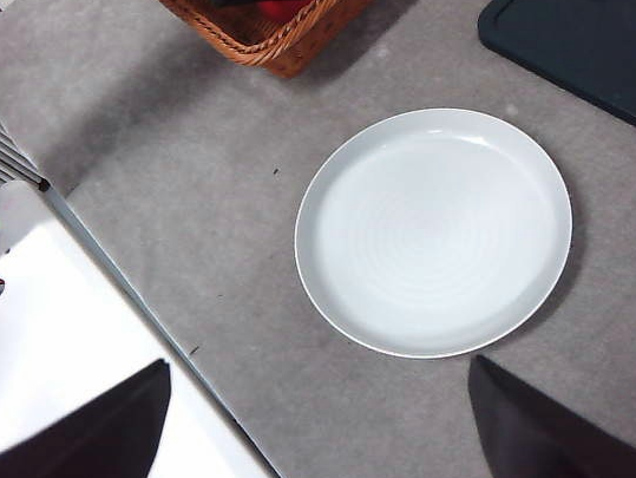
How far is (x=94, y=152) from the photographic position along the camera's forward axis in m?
0.528

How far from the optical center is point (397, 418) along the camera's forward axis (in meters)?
0.335

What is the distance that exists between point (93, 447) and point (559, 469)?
75 millimetres

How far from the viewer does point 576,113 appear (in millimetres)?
377

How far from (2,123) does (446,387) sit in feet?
1.812

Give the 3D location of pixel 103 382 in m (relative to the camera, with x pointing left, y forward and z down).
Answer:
(0.168, 0.418, 0.113)

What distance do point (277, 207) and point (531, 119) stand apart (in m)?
0.201

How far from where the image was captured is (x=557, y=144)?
14.66 inches

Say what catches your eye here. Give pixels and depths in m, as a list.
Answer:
- white plate (322,308): 0.364 m

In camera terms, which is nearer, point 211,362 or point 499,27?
point 211,362

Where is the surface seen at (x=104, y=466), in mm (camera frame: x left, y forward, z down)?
(37, 92, 39)

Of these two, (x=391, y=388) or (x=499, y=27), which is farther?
(x=499, y=27)

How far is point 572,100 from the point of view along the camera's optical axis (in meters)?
0.382

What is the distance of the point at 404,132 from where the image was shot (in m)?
0.407

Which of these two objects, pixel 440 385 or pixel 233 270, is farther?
pixel 233 270

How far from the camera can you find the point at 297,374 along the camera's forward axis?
0.368m

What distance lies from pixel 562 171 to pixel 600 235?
0.169 feet

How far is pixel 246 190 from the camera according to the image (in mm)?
448
